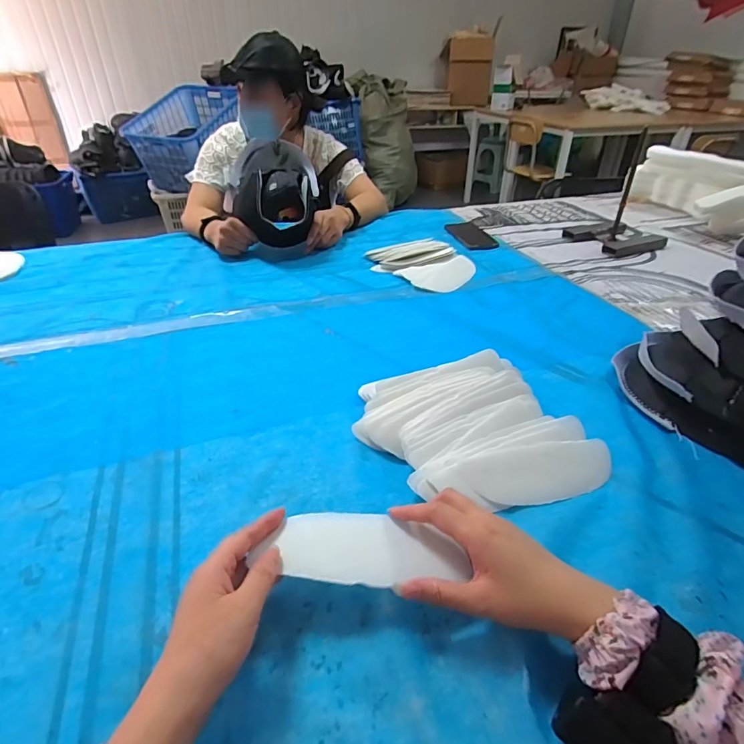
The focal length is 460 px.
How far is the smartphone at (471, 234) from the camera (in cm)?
107.9
